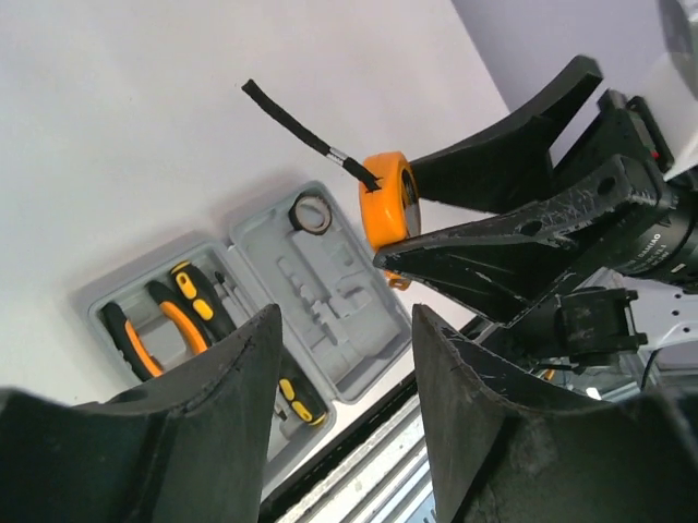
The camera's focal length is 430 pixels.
Say whether the screwdriver at (192, 282) is left of the gripper.
Answer: yes
What distance along the pointing axis separates the jaws from the screwdriver at (192, 282) (cm)? A rough figure will do.
Answer: 12
